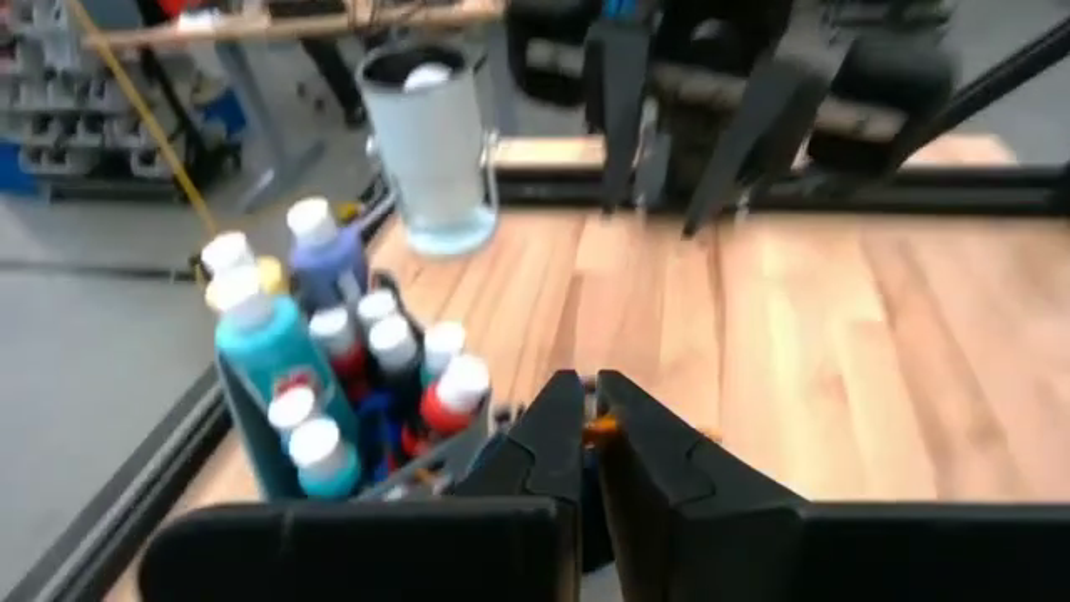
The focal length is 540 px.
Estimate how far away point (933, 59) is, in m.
0.207
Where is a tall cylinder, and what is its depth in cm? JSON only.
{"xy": [432, 136], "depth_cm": 50.1}
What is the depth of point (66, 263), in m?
2.369
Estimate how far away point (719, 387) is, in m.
0.426
